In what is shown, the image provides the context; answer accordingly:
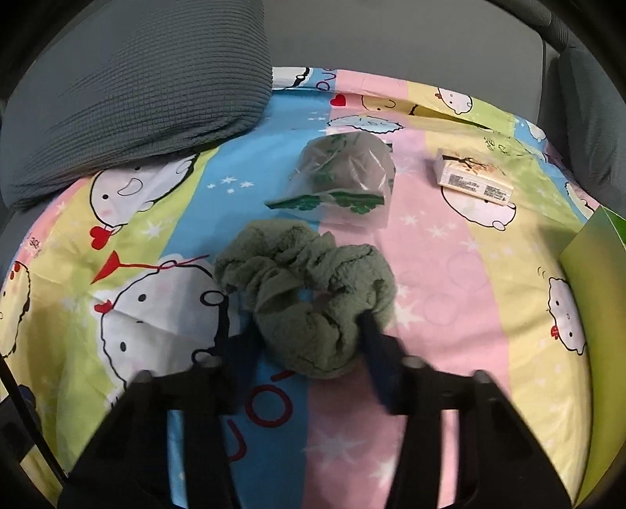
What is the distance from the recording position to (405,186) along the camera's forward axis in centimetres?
19.3

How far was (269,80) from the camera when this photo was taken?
0.259 m

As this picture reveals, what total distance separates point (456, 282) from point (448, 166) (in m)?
0.101

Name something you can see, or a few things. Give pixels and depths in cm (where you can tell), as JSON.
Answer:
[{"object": "green scrunchie", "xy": [309, 298]}, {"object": "small beige box", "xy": [473, 176], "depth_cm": 16.4}, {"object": "grey ribbed pillow", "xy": [137, 90]}, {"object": "cartoon-print bedsheet", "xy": [470, 298], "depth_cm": 12.7}]

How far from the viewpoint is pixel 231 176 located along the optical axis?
0.211 meters

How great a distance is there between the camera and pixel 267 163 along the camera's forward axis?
221 mm

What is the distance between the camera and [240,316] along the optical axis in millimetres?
126

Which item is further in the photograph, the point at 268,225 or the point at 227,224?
the point at 227,224

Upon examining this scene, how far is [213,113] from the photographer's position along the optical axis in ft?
0.701

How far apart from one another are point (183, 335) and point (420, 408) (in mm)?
124

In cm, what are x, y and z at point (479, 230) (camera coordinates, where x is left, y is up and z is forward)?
(-13.4, 2.1, 16.2)

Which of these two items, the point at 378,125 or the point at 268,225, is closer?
the point at 268,225

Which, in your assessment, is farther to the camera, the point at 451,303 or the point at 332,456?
the point at 451,303

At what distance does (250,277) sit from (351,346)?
0.057 metres

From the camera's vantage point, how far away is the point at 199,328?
4.75 inches

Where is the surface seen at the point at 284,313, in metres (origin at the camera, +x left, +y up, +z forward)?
(0.013, -0.024, 0.099)

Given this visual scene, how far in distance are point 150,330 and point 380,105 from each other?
44.6 centimetres

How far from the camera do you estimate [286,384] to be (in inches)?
4.13
